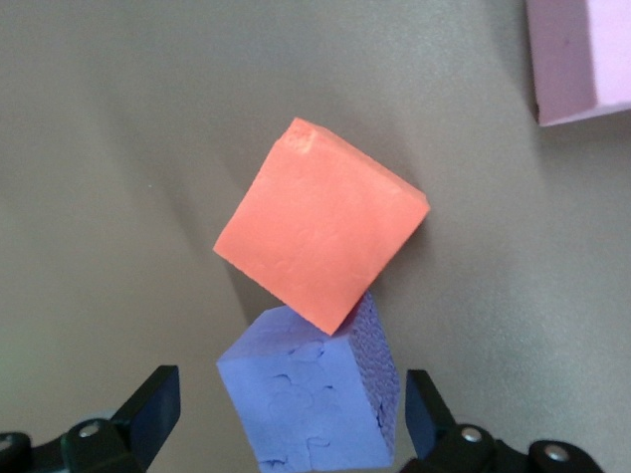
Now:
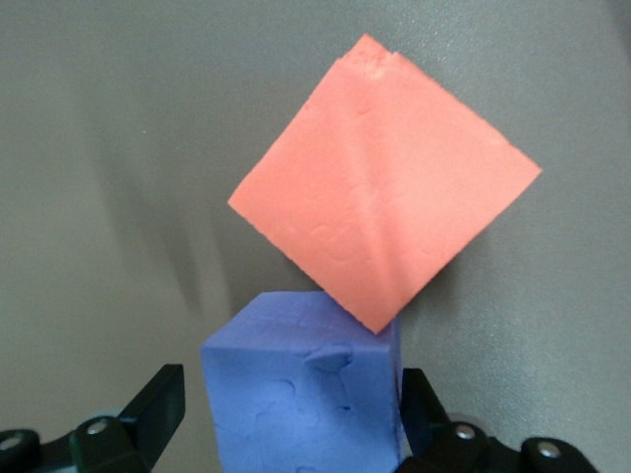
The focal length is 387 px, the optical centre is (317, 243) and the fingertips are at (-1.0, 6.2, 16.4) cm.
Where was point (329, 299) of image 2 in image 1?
[295, 312]
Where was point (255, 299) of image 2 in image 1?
[259, 317]
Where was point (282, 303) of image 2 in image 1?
[278, 316]
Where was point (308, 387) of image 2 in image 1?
[299, 376]
